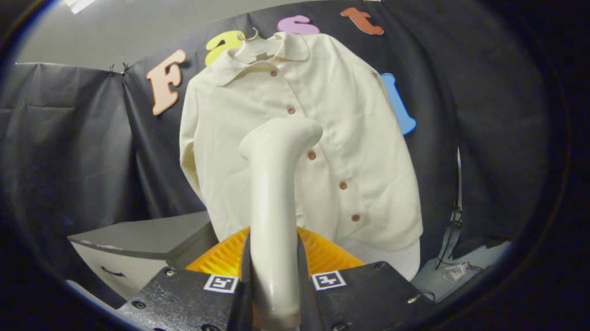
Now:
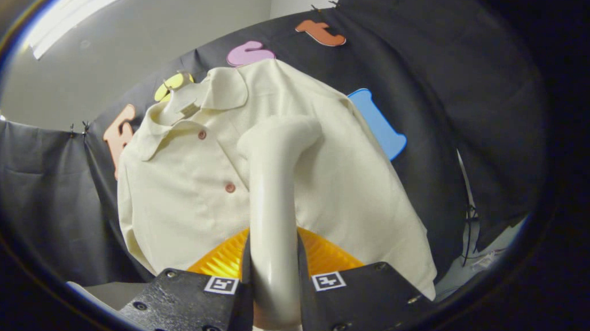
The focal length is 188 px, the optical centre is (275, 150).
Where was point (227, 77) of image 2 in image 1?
[294, 40]
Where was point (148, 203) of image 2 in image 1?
[217, 117]
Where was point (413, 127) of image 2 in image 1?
[424, 116]
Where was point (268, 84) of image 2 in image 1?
[324, 51]
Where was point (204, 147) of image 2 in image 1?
[275, 81]
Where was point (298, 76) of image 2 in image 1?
[345, 50]
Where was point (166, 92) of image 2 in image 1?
[219, 43]
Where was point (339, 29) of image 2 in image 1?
[380, 21]
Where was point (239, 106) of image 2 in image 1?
[302, 60]
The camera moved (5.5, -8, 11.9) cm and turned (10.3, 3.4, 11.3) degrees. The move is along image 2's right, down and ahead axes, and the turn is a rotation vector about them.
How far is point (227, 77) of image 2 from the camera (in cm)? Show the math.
Match in image 1: (294, 40)
Lens distortion: too large to triangulate
Depth ~ 30.6 cm
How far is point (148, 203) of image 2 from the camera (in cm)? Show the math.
Match in image 1: (217, 117)
Lens distortion: too large to triangulate
Depth ~ 23.3 cm
